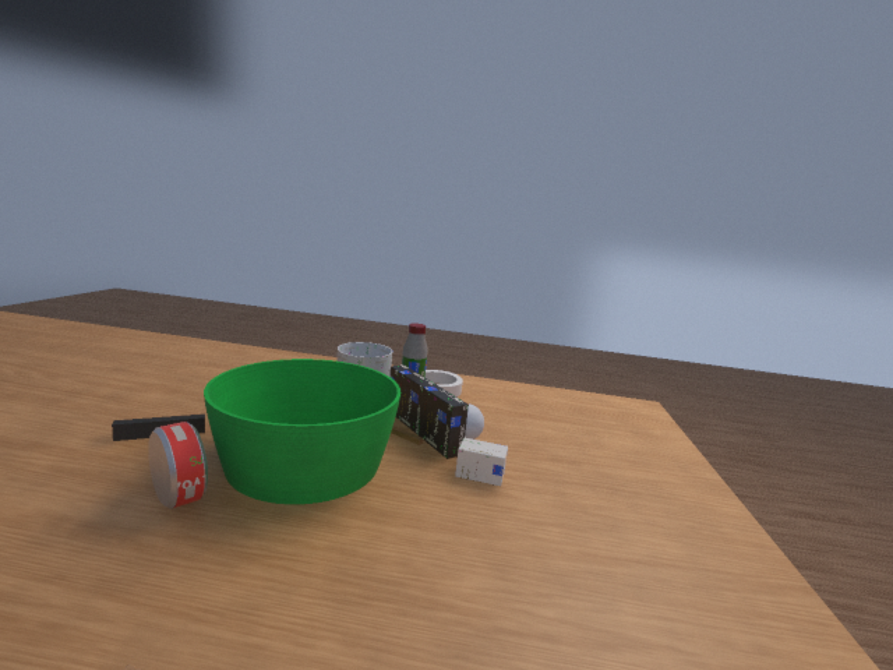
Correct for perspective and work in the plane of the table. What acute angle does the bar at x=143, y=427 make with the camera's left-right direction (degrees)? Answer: ~25 deg
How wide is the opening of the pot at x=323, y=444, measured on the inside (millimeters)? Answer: ~223 mm
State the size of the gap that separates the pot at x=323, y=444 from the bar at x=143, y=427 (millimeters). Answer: ~60 mm
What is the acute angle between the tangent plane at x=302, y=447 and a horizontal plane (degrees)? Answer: ~80 deg
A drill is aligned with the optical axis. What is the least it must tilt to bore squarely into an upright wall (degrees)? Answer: ~13 deg
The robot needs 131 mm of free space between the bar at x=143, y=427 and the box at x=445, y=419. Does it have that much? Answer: yes
